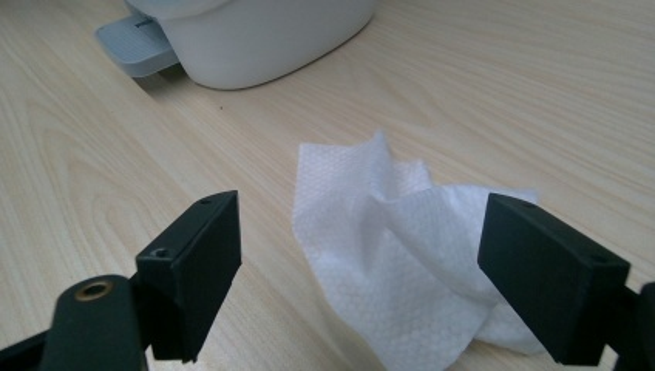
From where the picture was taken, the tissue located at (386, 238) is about 14.1 cm away.
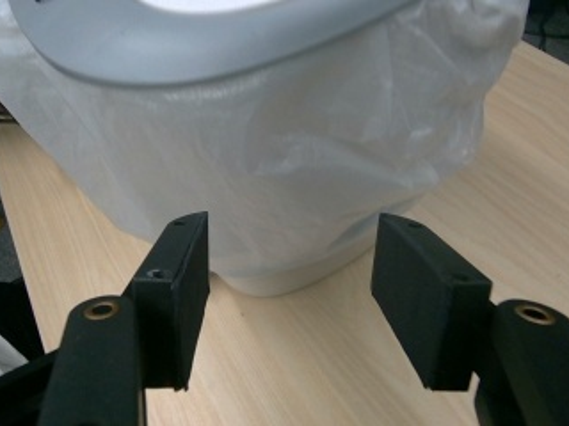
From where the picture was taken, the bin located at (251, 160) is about 13.8 cm away.
